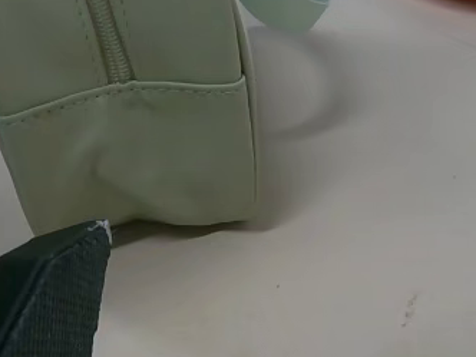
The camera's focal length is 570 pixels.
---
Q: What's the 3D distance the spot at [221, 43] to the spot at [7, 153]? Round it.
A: 9cm
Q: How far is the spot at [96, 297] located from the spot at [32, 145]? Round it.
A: 13cm
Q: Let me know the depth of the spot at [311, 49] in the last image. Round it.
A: 37cm
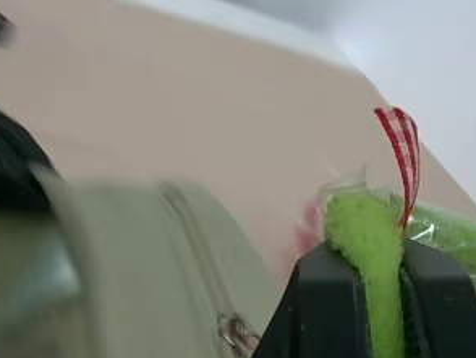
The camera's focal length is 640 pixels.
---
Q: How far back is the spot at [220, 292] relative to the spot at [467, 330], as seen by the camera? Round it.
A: 10cm
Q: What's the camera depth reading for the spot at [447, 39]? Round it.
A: 81cm
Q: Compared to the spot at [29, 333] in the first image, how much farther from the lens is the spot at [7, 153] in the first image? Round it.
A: 14cm
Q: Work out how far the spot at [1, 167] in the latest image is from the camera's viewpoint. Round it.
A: 19cm
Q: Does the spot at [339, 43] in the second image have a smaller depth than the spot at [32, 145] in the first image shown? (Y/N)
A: N
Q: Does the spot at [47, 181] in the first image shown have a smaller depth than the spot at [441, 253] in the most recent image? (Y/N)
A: N
